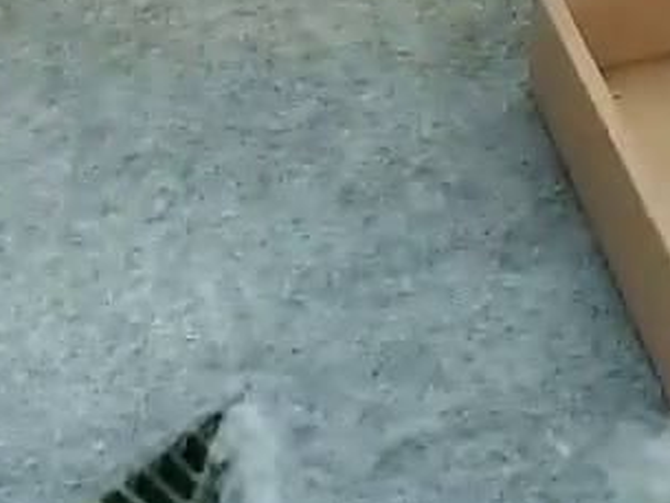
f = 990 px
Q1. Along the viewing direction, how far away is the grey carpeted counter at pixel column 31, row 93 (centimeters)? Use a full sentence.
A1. From the lens, the grey carpeted counter at pixel column 31, row 93 is about 32.4 cm away.

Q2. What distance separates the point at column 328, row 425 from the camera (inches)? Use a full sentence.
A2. Looking through the camera, the point at column 328, row 425 is about 9.9 in away.

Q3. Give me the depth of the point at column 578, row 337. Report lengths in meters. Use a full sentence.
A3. The z-distance from the camera to the point at column 578, row 337 is 0.261 m.

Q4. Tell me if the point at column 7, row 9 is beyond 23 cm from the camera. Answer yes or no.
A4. yes

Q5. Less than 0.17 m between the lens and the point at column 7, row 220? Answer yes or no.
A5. no

